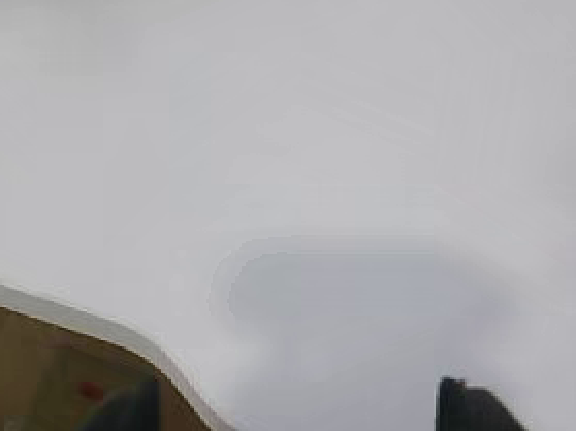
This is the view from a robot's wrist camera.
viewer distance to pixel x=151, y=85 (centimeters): 41.4
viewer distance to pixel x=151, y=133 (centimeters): 39.9
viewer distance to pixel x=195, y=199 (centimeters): 38.1
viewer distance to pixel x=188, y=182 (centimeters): 38.6
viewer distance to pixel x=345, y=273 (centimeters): 36.5
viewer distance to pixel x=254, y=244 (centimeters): 37.1
